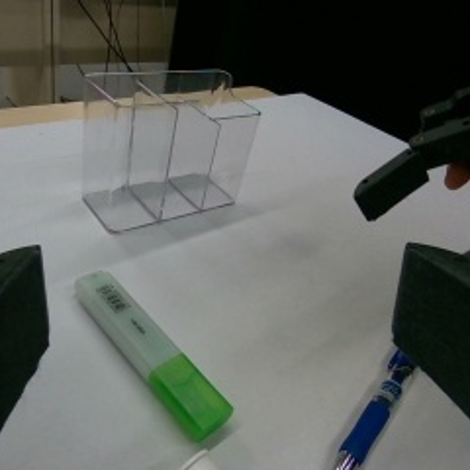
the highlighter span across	1 inch.
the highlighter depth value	9 inches.
